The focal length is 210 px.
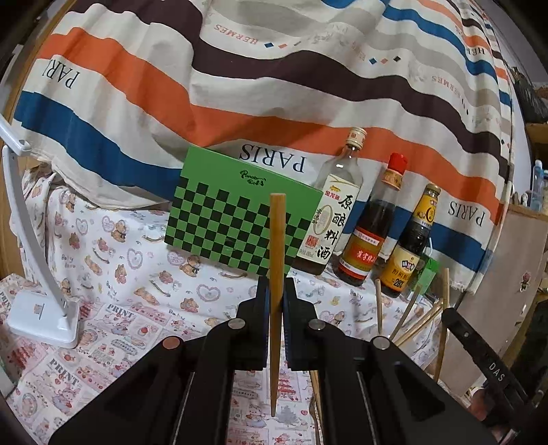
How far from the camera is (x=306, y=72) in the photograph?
254 millimetres

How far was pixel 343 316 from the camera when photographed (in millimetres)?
343

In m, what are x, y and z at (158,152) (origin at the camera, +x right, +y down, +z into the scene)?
(-0.179, -0.118, 0.278)

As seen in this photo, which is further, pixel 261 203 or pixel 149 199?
pixel 149 199

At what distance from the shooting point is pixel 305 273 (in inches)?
13.37

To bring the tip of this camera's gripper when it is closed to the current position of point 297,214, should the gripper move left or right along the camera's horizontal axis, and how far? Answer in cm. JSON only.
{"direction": "right", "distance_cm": 3.1}

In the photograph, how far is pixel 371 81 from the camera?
0.315m

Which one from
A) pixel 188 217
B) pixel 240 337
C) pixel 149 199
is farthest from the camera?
pixel 149 199

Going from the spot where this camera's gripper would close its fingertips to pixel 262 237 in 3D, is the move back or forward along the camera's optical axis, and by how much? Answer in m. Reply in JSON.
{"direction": "forward", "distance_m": 0.133}

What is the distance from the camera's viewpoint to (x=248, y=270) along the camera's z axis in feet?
0.909

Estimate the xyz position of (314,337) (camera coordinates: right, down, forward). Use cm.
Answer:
(1.6, 4.2, 7.2)

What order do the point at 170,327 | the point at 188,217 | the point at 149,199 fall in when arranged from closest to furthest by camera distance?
the point at 188,217 → the point at 170,327 → the point at 149,199

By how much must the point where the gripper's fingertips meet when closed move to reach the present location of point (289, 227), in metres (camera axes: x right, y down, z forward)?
(0.021, -0.036, 0.132)

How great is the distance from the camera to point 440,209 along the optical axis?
37.7cm

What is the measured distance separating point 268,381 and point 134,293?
0.256m

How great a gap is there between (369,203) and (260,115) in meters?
0.238

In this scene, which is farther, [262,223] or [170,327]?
[170,327]

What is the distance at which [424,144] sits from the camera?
31.7cm

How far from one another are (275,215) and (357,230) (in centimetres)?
31.1

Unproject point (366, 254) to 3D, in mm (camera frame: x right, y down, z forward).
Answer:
(166, 46, 344)

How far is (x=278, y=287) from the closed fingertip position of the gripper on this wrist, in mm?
33

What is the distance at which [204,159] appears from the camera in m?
0.229

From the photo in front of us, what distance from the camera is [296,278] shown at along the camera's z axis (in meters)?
0.314

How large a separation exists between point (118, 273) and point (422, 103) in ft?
2.194

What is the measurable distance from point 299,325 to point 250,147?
13.54 inches

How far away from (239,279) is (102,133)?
1.064ft

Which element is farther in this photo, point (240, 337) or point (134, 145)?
point (134, 145)
